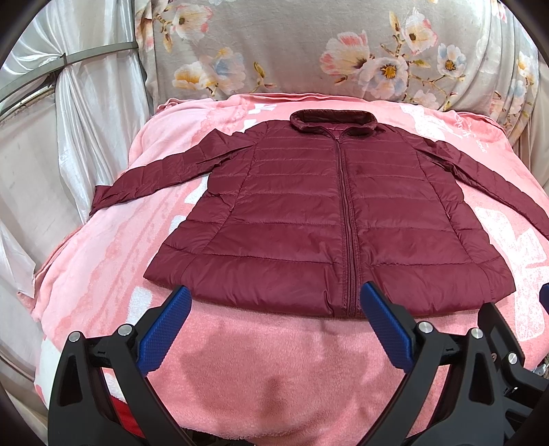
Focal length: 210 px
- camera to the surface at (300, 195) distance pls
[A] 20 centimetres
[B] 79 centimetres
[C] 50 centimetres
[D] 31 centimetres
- [D]
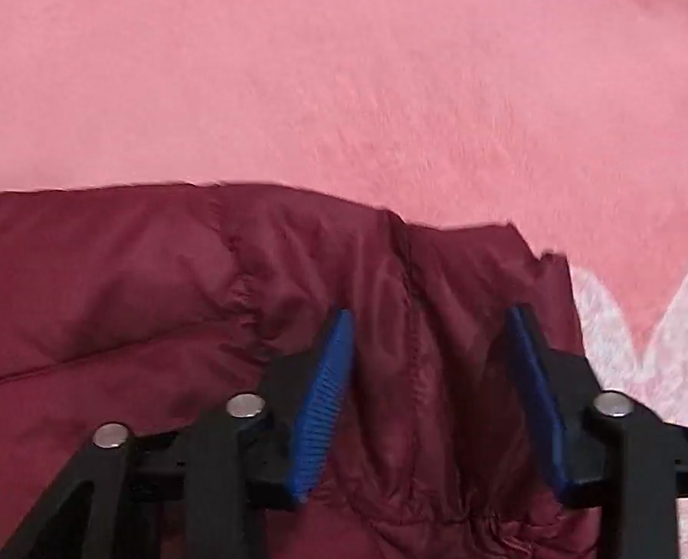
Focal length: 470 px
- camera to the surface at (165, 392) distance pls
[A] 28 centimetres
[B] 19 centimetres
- [B]
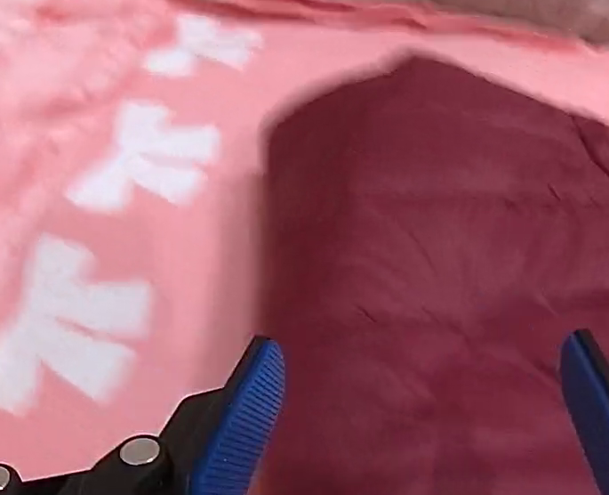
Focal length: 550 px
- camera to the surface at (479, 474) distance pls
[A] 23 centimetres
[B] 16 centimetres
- [B]
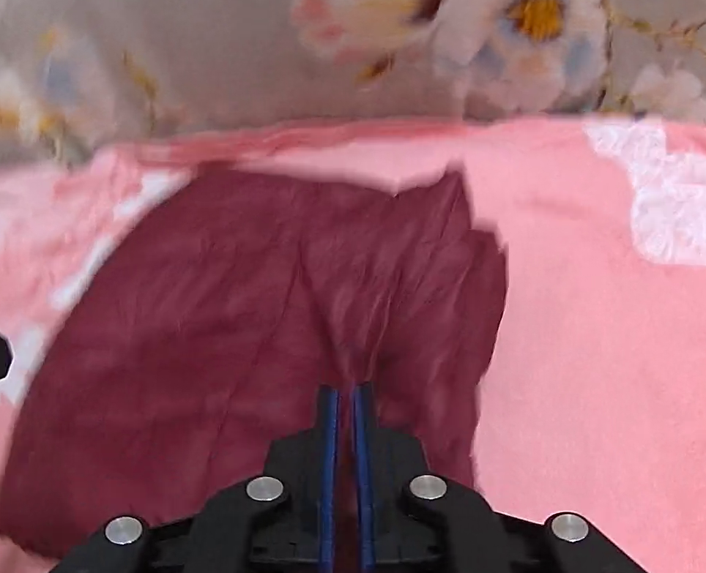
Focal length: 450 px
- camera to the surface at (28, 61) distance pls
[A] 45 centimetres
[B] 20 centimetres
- [A]
